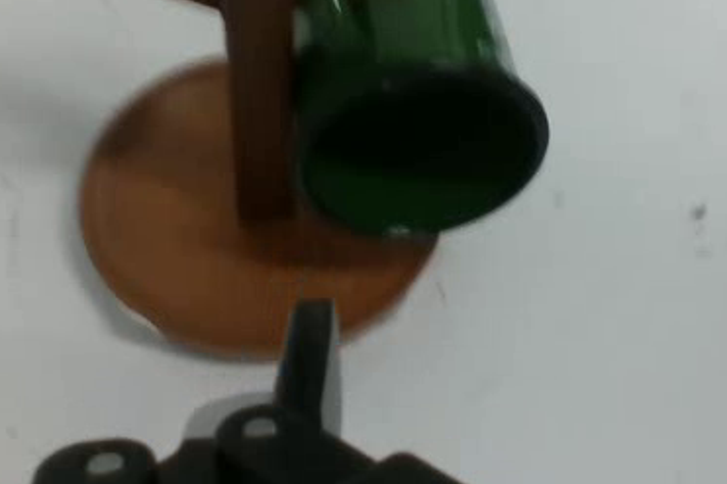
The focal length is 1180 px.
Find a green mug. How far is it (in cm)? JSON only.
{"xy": [422, 134], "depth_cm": 43.4}
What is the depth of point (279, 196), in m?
0.459
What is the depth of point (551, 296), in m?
0.483
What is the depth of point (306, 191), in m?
0.412
